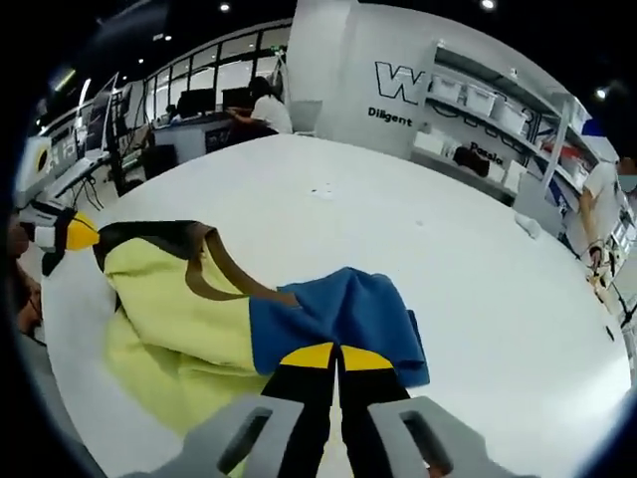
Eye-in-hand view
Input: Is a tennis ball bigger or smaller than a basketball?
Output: A tennis ball is smaller than a basketball.
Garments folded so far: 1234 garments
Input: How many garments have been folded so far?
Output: 1234 garments
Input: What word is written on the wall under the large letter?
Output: Diligent
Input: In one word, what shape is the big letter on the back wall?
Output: W
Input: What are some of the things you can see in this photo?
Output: Folded cloth, gripper jaws, table, shelves, people
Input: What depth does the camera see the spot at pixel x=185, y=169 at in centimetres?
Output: around 48.0 cm
